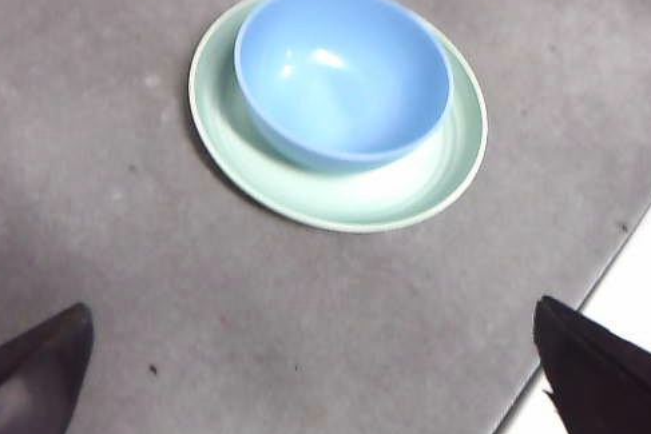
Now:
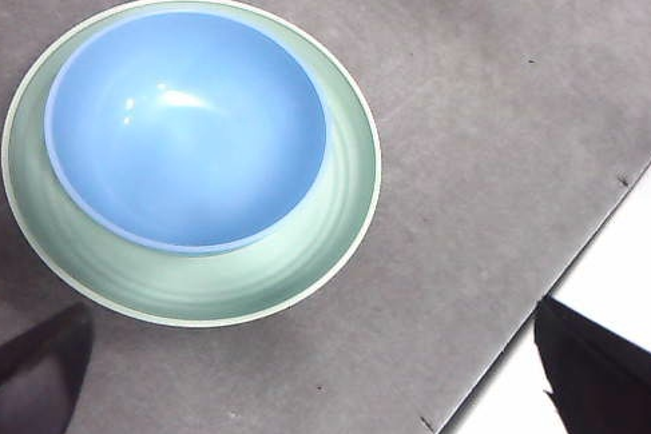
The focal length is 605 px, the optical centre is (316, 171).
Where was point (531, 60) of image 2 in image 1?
[523, 112]
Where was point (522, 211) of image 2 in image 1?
[523, 261]
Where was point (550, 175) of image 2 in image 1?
[549, 224]
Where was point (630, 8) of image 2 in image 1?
[617, 56]
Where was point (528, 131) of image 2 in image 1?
[525, 181]
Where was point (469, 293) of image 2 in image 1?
[476, 346]
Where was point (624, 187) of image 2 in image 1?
[624, 232]
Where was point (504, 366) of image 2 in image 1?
[516, 421]
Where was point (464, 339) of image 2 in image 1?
[473, 395]
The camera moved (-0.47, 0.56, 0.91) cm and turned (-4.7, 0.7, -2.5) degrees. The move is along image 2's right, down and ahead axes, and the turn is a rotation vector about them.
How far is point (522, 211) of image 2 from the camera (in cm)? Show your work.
Match in image 1: (523, 261)
Lens distortion: small
Corrected for the turn = (523, 261) rotated by (4.7, -0.7, 2.5) degrees = (510, 219)
Parallax in x = 510 - 522 = -12 px
Pixels from centre = 510 - 316 = 194 px
Depth = (focal length * move right - pixels from centre * move ahead) / parallax = (605 * (-0.47) - 194 * 0.91) / (-12) = (-284.35 - 176.54) / (-12) = -460.89 / (-12) = 38.4 cm
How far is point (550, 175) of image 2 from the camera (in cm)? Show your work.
Match in image 1: (549, 224)
Lens distortion: small
Corrected for the turn = (549, 224) rotated by (4.7, -0.7, 2.5) degrees = (538, 184)
Parallax in x = 538 - 550 = -12 px
Pixels from centre = 538 - 316 = 222 px
Depth = (focal length * move right - pixels from centre * move ahead) / parallax = (605 * (-0.47) - 222 * 0.91) / (-12) = (-284.35 - 202.02) / (-12) = -486.37 / (-12) = 40.5 cm
